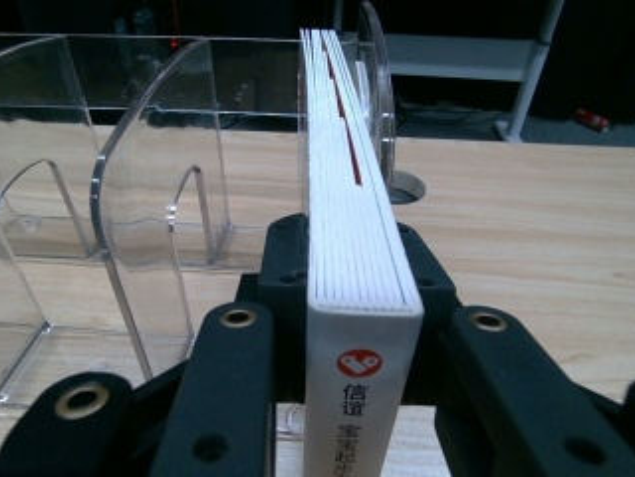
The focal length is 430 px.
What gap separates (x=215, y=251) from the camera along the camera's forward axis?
26.5cm

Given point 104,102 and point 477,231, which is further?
point 477,231

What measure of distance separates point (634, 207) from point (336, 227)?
0.342m

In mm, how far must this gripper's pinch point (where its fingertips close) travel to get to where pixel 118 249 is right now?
70

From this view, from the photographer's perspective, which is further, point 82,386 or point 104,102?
point 104,102

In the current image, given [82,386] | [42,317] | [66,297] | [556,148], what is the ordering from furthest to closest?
1. [556,148]
2. [66,297]
3. [42,317]
4. [82,386]

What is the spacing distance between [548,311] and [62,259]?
0.972ft

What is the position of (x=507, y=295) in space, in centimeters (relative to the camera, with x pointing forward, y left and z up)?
(25.7, -11.1, -3.3)

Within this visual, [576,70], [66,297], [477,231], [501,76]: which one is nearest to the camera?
[66,297]

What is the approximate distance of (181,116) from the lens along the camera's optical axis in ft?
0.611

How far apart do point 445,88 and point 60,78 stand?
6.419 feet

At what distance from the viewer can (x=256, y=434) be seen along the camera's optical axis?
0.051 meters

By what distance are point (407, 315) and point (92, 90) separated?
238 mm

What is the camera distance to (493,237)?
298 millimetres

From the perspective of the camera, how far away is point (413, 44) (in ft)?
5.316

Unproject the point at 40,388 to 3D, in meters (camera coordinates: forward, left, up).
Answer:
(0.201, 0.132, -0.072)

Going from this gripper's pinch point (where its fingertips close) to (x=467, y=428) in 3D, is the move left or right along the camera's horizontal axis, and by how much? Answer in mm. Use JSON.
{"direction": "right", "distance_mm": 19}

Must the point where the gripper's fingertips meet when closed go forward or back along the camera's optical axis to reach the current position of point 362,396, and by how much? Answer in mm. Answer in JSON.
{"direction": "back", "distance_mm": 36}

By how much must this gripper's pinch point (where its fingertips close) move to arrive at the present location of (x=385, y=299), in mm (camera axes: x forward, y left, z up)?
(-44, -6, -3)

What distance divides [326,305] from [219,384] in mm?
19

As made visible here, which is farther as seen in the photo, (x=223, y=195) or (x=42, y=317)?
(x=223, y=195)

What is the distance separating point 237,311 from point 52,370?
185 mm

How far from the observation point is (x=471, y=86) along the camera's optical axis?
1.921 metres

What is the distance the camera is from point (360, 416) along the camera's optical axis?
8.0cm

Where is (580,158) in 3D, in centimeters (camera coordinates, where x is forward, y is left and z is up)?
(38.8, -23.3, 7.1)

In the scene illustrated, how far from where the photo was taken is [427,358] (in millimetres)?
80

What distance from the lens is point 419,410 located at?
20.0 cm
